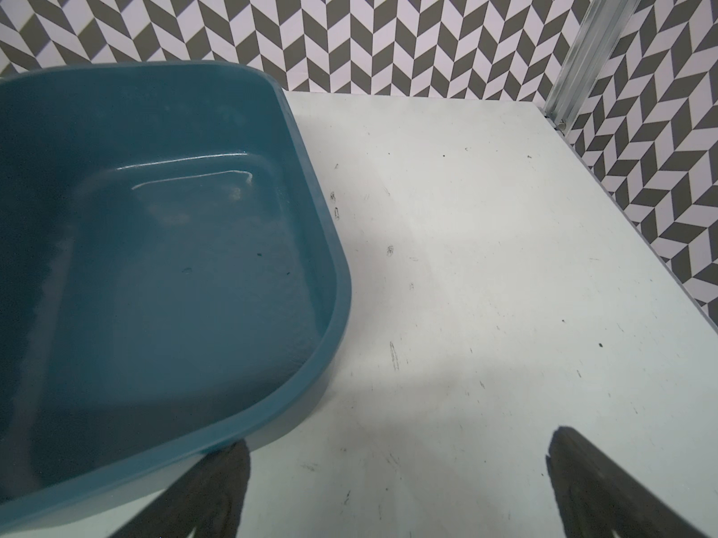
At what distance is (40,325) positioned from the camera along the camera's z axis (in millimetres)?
195

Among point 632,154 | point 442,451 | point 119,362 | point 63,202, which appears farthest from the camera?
point 632,154

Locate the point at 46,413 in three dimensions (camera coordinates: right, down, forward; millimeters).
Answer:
(-161, 70, 168)

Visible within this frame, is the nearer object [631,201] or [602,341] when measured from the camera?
[602,341]

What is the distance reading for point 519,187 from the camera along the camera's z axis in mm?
306

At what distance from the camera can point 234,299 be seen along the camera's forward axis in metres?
0.21

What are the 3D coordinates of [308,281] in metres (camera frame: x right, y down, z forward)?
(-0.033, 0.009, 0.213)

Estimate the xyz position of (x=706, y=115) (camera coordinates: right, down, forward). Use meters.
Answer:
(0.317, -0.133, 0.253)

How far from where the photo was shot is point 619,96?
33.7cm

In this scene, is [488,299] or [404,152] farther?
[404,152]

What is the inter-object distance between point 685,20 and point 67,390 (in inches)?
22.01

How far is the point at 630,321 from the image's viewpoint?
0.671ft

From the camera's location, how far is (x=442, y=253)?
24.1cm

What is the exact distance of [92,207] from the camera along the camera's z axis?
0.26 metres

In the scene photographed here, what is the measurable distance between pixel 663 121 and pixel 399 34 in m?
0.30

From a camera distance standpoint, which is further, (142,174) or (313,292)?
(142,174)

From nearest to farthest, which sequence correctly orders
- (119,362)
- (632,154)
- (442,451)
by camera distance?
(442,451)
(119,362)
(632,154)

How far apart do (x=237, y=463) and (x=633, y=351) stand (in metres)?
0.24

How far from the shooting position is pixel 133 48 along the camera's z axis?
369 millimetres

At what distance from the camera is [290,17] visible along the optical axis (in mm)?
352

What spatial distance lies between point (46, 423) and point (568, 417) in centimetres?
28.0

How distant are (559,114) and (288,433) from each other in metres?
0.50

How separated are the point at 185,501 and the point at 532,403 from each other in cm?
17.3
